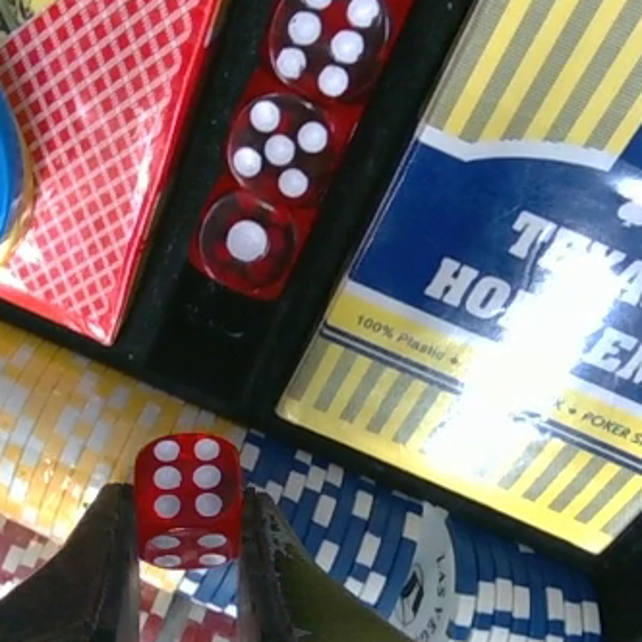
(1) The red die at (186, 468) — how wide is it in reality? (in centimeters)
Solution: 1.8 centimeters.
